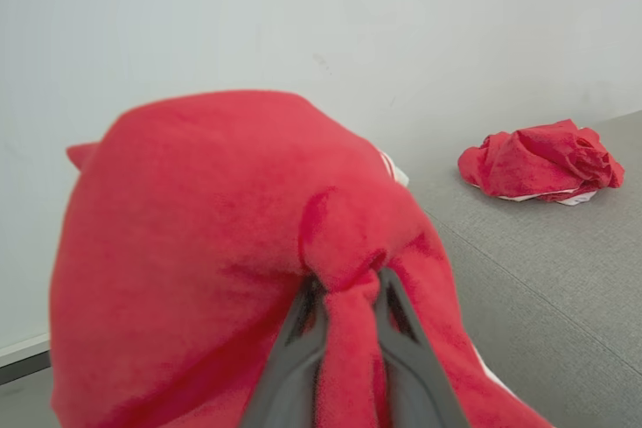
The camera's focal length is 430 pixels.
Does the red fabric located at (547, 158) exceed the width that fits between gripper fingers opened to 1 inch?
Yes
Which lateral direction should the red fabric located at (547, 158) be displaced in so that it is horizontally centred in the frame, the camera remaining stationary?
Left
